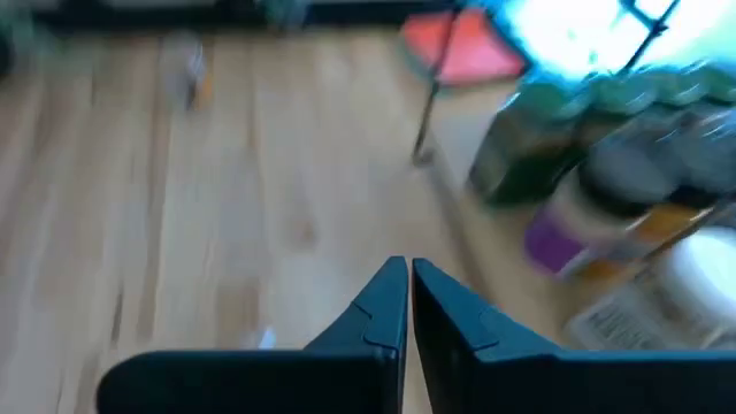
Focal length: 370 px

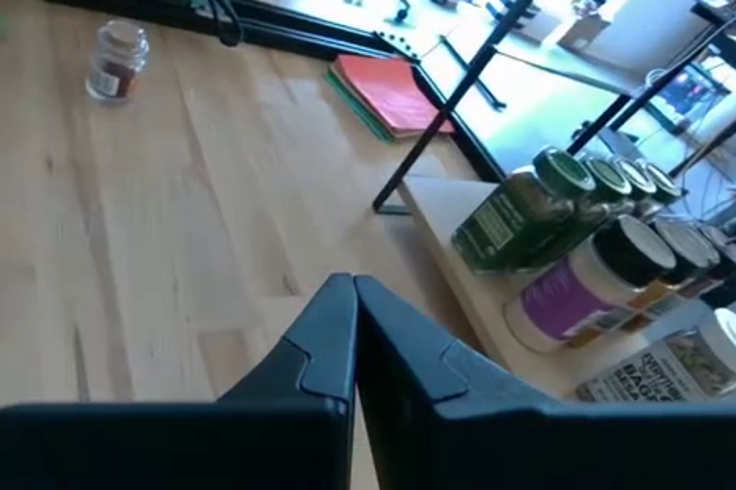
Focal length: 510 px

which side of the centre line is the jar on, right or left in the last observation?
right
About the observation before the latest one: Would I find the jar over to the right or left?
right
